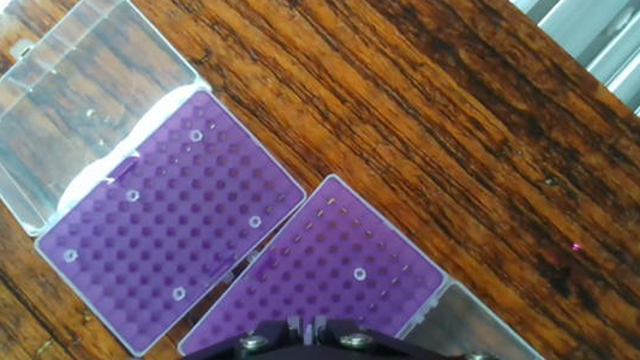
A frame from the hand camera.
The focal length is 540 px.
Is it the point at [356, 315] or the holders at [61, 87] that's farther from the camera? Answer: The holders at [61, 87].
What is the distance between the camera and the point at [537, 153]? Answer: Approximately 328 mm.
The point at [578, 282] is how far from the camera? Answer: Approximately 327 mm.
